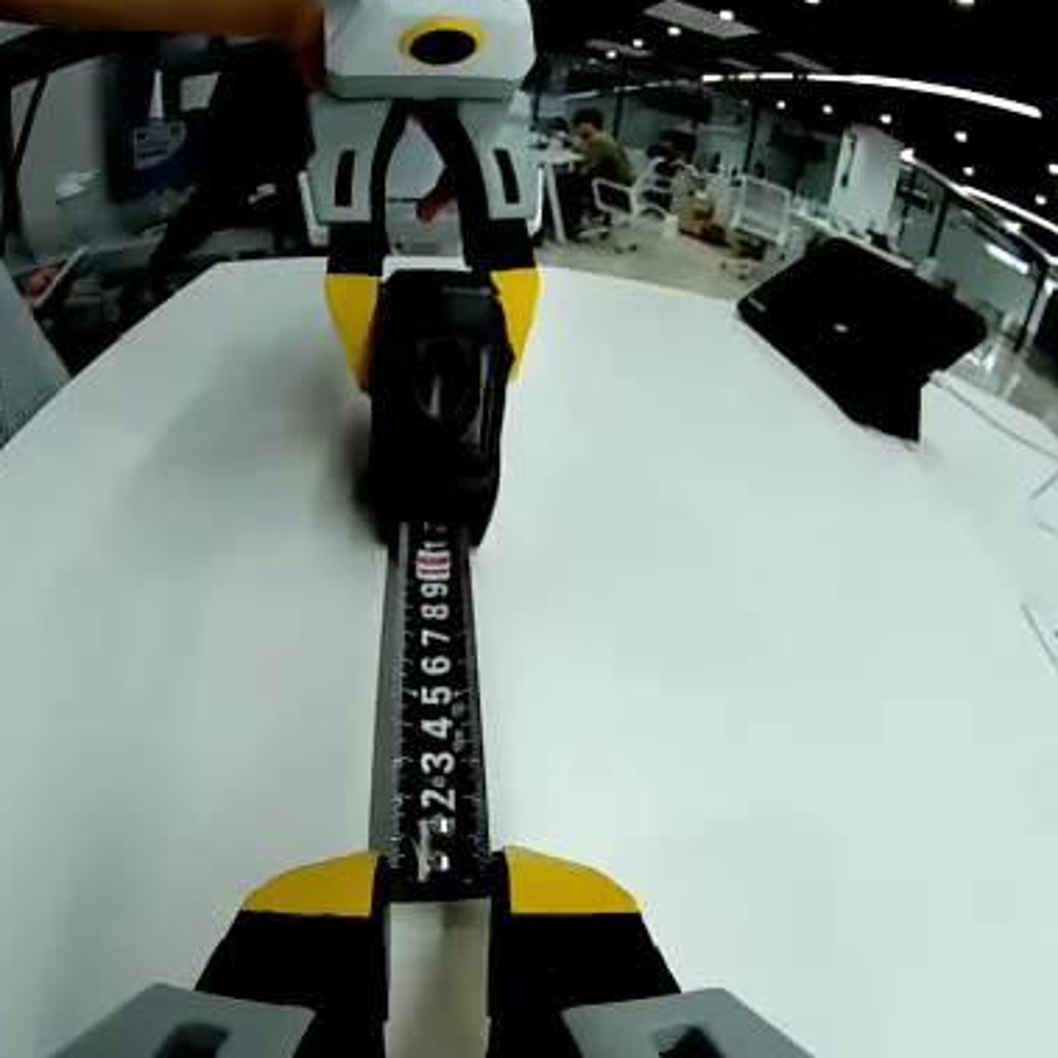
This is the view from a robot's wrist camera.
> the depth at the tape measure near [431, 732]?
144 millimetres
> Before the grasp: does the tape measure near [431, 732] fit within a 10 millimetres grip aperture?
no
